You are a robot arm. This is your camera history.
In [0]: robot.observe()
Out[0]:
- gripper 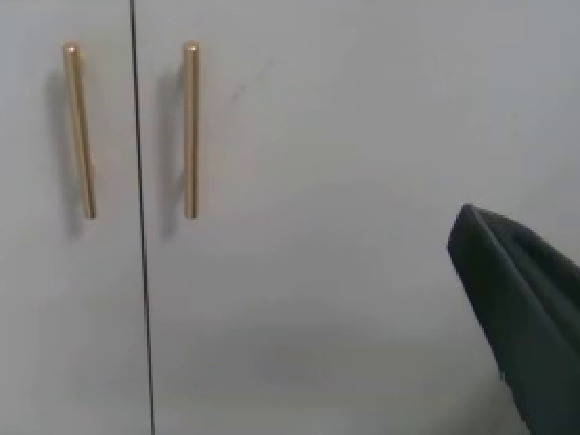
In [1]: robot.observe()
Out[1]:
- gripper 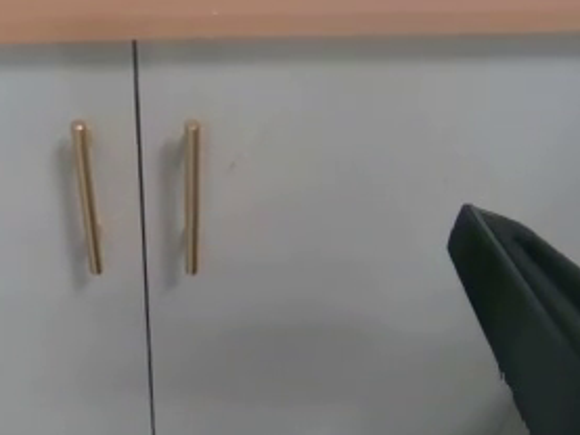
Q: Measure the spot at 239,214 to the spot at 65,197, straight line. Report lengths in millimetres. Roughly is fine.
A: 141 millimeters
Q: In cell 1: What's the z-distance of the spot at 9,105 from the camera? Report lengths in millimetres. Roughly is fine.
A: 460 millimeters
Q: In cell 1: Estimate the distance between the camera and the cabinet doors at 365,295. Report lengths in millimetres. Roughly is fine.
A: 652 millimeters
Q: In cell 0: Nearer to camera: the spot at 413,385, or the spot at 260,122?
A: the spot at 260,122
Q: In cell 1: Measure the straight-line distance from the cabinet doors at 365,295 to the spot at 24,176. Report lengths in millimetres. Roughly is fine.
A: 326 millimeters
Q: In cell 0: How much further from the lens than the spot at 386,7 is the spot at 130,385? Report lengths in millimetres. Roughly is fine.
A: 219 millimeters
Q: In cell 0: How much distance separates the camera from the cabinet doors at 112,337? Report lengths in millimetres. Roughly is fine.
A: 648 millimeters
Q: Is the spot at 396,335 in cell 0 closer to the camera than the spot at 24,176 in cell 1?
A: nope
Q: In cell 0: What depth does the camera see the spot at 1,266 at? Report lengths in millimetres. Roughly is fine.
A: 567 millimeters
